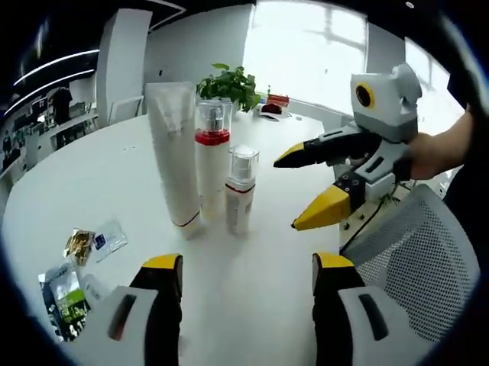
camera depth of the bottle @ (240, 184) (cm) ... 17
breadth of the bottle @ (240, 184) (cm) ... 3
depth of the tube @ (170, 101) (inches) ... 4
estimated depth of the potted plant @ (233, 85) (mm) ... 761
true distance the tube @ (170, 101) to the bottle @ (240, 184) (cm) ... 11
